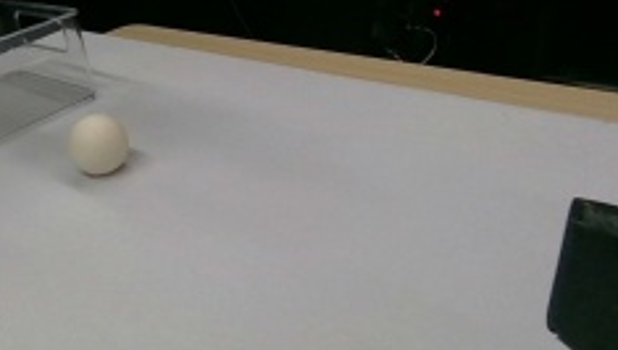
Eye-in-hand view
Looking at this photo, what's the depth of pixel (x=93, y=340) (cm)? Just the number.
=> 24.2
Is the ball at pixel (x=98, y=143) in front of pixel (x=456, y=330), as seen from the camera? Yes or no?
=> no
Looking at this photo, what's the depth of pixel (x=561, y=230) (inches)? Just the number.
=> 11.6
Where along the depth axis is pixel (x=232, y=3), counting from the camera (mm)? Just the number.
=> 1406
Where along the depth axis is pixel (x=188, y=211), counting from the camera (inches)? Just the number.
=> 12.8
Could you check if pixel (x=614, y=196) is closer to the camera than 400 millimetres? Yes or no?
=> yes
